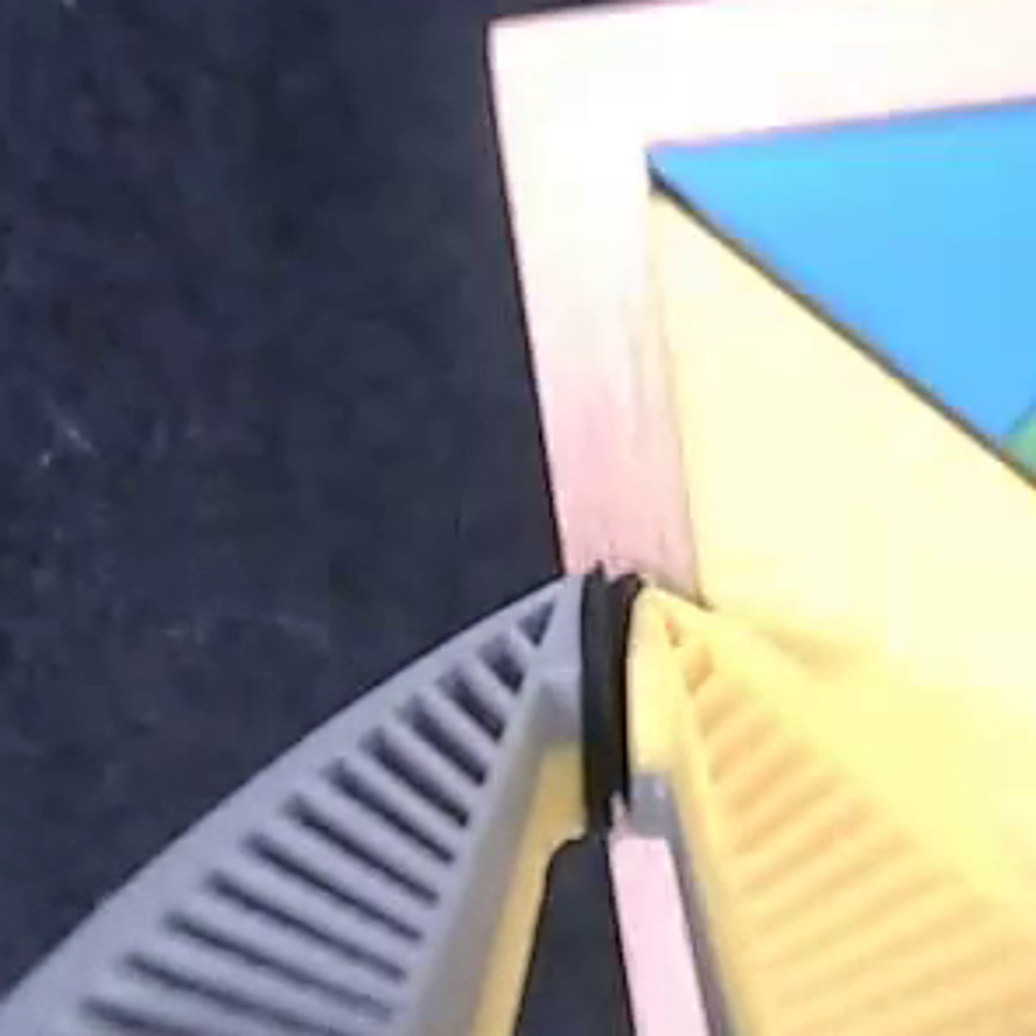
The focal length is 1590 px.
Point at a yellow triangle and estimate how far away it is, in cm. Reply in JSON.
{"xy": [855, 526], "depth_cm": 11.9}
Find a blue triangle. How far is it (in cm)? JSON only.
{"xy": [981, 239], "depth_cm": 11.5}
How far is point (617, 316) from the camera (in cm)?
12.0
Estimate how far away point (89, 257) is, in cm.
12.2
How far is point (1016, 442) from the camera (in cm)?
11.8
